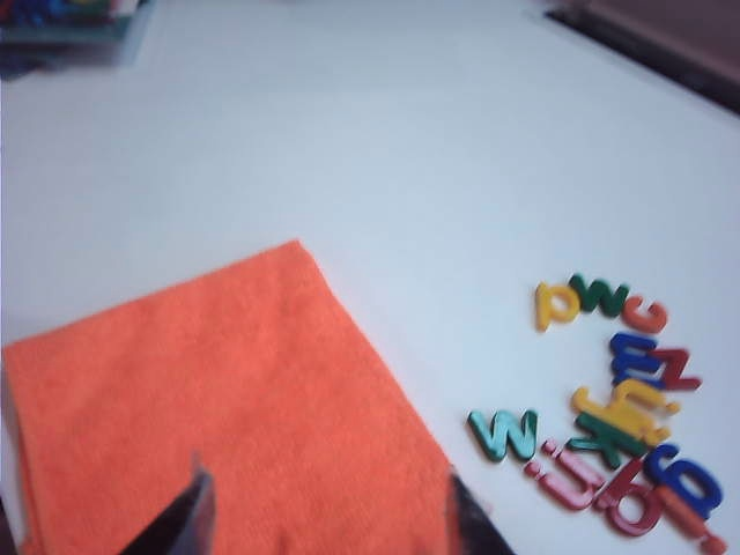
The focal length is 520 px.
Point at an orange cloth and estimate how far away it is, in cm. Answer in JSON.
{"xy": [221, 429], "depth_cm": 22.9}
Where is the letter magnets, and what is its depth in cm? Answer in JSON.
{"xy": [613, 405], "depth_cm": 25.5}
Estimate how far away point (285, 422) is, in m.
0.230
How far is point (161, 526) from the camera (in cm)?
8.1
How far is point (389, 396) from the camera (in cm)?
23.8
